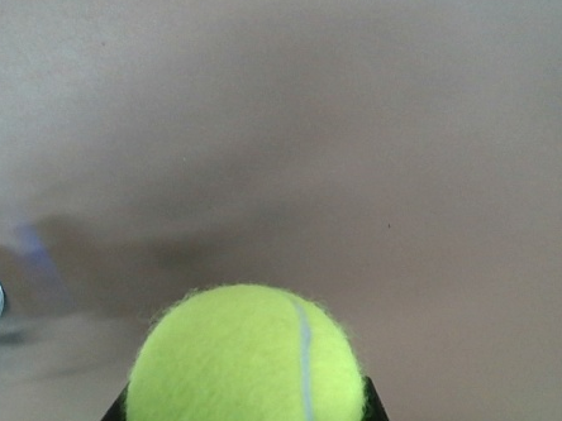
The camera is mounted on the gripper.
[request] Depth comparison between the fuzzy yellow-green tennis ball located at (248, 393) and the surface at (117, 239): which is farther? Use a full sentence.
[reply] Of the pair the fuzzy yellow-green tennis ball located at (248, 393) and the surface at (117, 239), the one farther out is the surface at (117, 239).
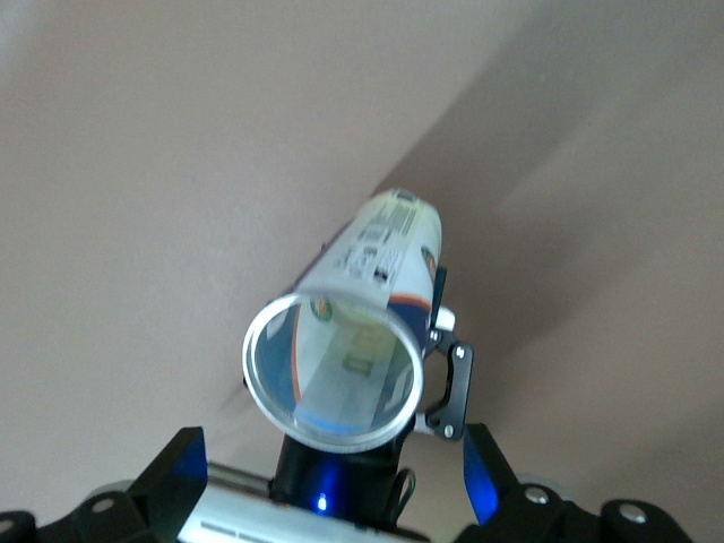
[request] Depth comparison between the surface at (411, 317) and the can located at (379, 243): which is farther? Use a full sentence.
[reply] Of the pair the surface at (411, 317) and the can located at (379, 243), the one farther out is the can located at (379, 243).
